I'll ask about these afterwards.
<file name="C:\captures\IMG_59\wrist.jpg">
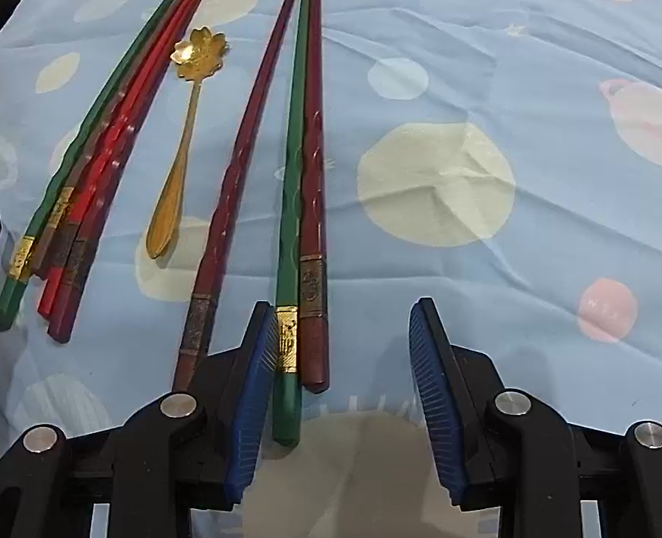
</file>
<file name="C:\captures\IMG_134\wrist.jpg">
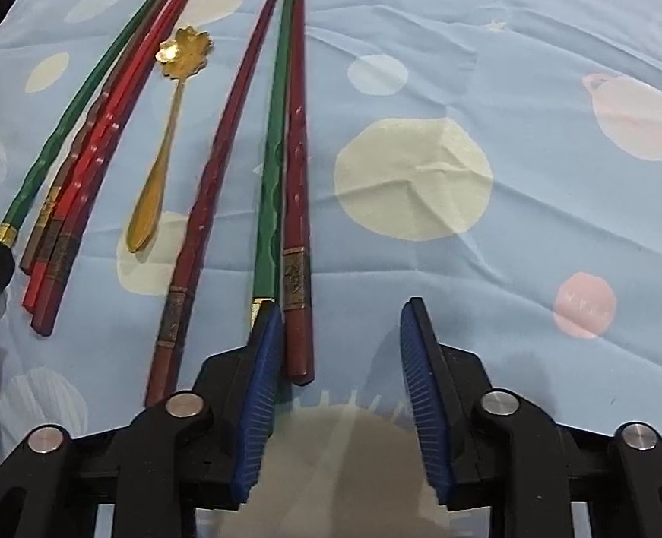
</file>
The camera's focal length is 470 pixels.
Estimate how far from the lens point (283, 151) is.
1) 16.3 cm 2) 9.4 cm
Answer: 1
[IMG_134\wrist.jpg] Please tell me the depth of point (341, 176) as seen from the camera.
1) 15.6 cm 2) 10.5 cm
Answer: 1
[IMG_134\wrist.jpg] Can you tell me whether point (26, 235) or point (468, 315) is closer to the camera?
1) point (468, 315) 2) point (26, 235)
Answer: 1
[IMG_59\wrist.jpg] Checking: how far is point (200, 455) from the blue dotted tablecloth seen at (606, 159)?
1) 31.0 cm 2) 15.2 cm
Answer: 2
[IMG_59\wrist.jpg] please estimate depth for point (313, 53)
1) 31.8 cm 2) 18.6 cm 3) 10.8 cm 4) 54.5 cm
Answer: 2
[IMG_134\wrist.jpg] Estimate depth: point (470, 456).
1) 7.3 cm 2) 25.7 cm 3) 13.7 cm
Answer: 1
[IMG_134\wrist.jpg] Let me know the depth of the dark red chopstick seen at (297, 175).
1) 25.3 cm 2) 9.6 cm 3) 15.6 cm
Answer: 3
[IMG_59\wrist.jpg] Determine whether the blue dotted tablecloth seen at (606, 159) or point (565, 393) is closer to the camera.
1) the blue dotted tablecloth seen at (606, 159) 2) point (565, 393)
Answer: 2
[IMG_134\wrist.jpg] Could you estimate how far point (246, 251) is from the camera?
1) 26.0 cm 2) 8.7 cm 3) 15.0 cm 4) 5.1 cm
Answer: 3
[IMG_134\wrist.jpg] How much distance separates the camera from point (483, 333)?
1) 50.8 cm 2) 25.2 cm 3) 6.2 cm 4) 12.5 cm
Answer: 4
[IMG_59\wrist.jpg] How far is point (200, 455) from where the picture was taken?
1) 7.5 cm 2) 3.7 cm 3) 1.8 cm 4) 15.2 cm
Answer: 1
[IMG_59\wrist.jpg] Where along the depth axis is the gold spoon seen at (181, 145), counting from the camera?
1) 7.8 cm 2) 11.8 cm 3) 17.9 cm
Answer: 3
